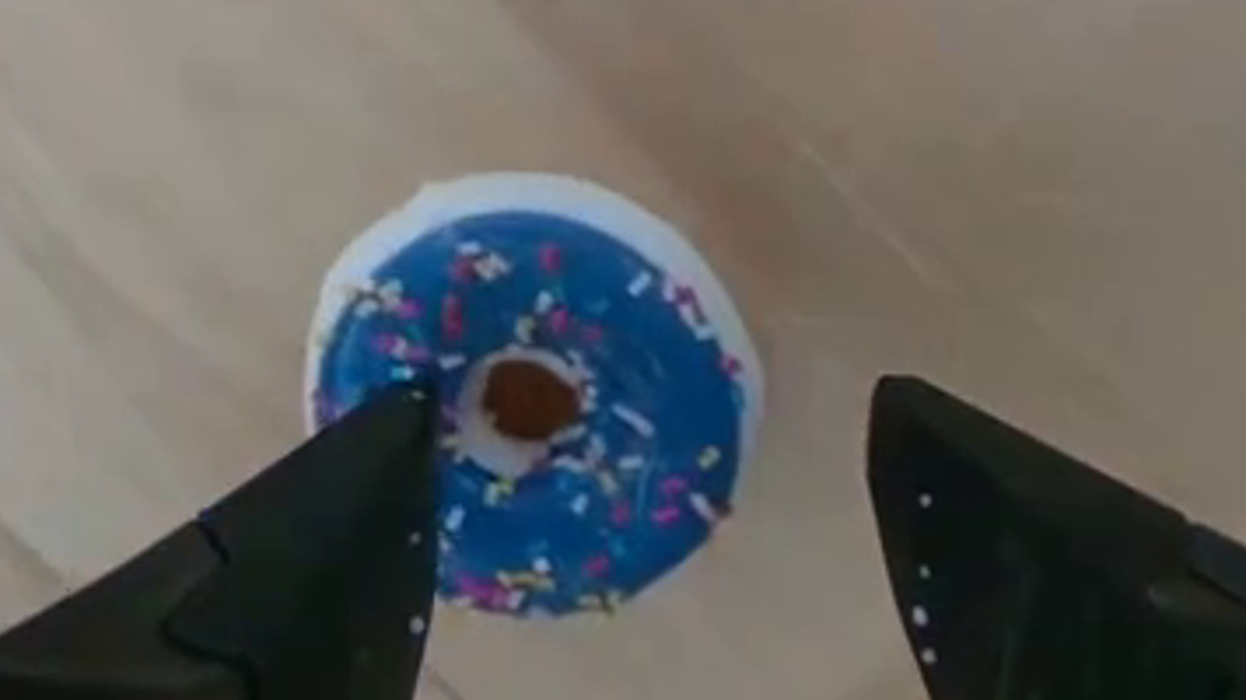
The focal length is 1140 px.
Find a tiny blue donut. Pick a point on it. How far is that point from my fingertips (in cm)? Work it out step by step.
Where the fingertips would meet: pixel (678, 433), depth: about 10.9 cm
Tiny blue donut: pixel (523, 295), depth: about 11.2 cm
Forward = object depth - fingertip depth = 11.2 - 10.9 = 0.3 cm
Right of the fingertips: about -1.5 cm
Down from the fingertips: about -1.3 cm
Total distance = sqrt(forward^2 + right^2 + down^2) = sqrt(0.3^2 + (-1.5)^2 + (-1.3)^2) = 2.0 cm
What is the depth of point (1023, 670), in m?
0.082
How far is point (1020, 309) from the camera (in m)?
0.125
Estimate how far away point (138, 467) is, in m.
0.144
